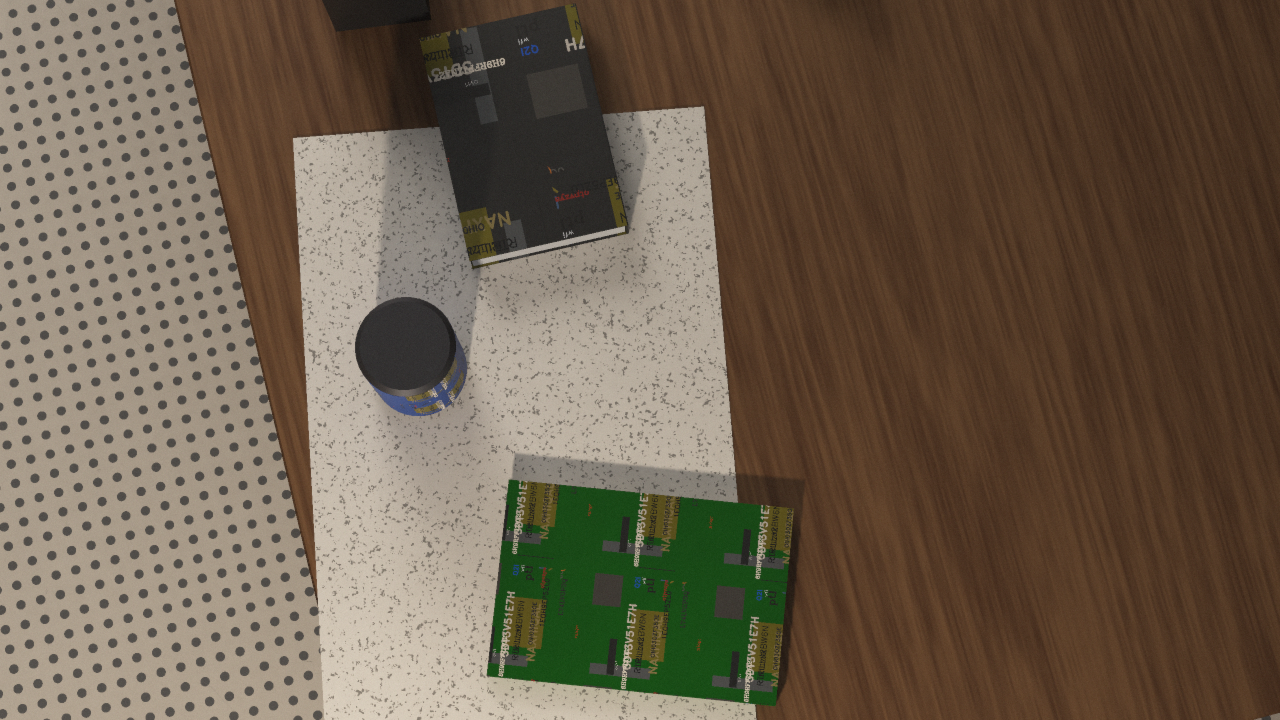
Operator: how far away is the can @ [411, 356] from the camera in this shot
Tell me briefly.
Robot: Roughly 1.7 m from the viewpoint.
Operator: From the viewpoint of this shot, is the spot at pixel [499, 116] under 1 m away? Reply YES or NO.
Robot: NO
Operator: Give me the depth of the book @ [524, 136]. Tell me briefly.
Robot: Depth: 1.8 m.
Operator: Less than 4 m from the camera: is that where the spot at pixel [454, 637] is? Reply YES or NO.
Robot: YES
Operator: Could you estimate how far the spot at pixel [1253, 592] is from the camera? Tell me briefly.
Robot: That's 1.7 m.
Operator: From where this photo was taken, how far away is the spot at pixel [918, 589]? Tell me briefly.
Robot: That's 1.7 m.
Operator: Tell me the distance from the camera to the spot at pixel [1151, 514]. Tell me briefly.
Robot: It's 1.7 m away.
